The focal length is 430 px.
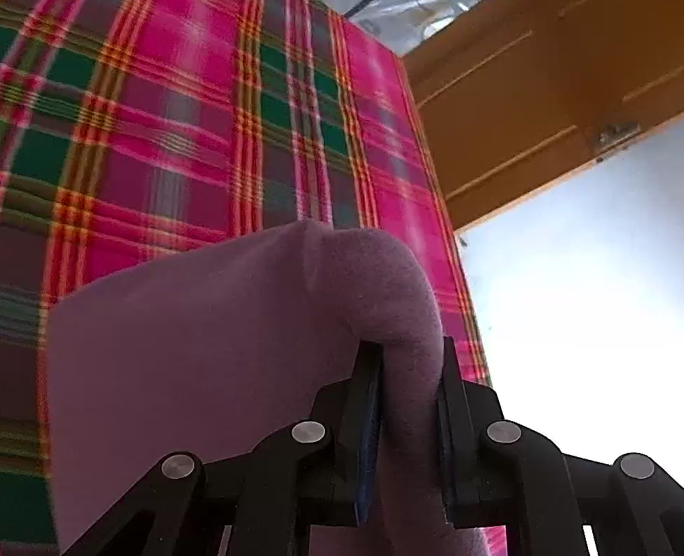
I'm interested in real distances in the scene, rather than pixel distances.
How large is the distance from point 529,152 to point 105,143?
1478mm

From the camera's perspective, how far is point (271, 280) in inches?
5.92

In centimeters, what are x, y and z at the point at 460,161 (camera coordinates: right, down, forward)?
(46.4, -45.7, 159.4)

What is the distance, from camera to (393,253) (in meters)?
0.116

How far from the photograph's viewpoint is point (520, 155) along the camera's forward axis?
1431mm

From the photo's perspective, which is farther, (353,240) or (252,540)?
(353,240)

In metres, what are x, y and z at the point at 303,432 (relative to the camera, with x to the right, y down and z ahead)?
(-0.008, 0.031, 0.083)

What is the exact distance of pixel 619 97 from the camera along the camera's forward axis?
1156 mm

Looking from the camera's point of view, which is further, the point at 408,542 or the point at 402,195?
the point at 402,195

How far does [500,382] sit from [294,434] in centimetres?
179.1

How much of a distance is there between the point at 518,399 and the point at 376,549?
1.722m

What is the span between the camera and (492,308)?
174.9 centimetres

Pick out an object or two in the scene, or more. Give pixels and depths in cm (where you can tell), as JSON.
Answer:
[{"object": "door", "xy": [609, 51], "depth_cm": 118.6}, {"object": "purple garment", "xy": [192, 385]}, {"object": "plaid bedspread", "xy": [67, 93], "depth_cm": 23.5}]

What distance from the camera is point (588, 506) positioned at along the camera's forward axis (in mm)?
62

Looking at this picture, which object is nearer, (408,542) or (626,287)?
(408,542)

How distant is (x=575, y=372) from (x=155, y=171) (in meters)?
1.610

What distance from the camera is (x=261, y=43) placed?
396 mm

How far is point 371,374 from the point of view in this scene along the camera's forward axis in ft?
0.332
